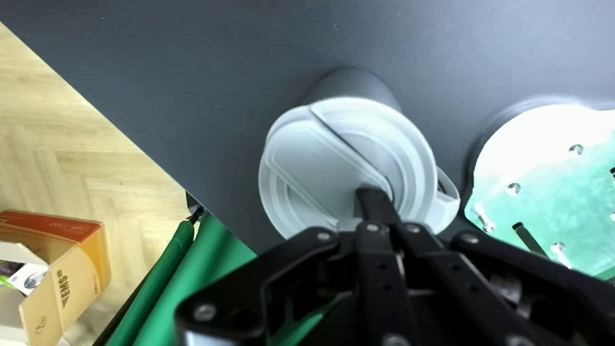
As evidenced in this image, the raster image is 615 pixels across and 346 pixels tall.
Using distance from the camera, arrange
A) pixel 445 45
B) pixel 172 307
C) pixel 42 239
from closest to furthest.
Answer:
1. pixel 445 45
2. pixel 172 307
3. pixel 42 239

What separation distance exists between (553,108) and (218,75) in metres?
0.35

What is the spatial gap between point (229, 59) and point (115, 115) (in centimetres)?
16.1

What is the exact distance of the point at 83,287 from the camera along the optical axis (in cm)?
134.9

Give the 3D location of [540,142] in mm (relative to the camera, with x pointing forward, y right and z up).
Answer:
(375, 246, 34)

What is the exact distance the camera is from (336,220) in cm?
18.1

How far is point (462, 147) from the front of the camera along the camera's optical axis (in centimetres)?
40.3

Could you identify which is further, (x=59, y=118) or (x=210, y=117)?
(x=59, y=118)

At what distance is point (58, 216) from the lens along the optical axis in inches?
55.89

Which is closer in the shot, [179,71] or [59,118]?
[179,71]

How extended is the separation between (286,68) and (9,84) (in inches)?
51.81

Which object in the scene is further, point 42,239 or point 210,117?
point 42,239

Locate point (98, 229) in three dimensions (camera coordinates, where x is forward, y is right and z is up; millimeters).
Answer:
(1395, -833, -219)

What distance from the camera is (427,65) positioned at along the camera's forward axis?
1.213 feet

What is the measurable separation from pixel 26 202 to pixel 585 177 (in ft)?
5.80

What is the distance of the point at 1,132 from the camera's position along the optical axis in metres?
1.29

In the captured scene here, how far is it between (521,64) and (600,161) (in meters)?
0.14

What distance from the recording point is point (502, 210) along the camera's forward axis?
0.41 metres

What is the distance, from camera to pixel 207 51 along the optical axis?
0.38 m

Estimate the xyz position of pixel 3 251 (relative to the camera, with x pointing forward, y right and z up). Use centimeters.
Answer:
(112.8, -97.7, -24.6)

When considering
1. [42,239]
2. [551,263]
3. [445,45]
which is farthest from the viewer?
[42,239]

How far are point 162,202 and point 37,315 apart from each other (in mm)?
510

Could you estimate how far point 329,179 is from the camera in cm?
17.3
